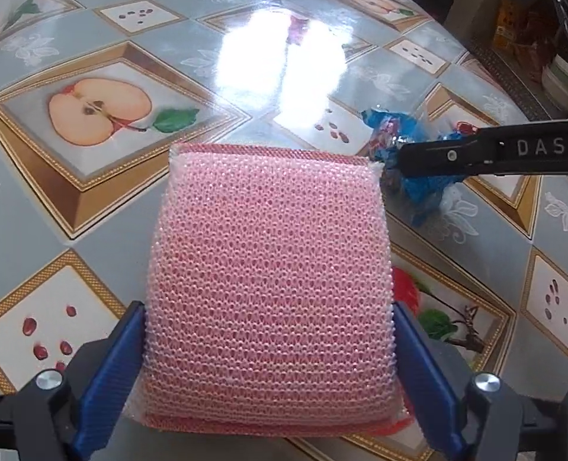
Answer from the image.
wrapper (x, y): (426,191)
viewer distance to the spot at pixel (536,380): 16.5 cm
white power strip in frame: no
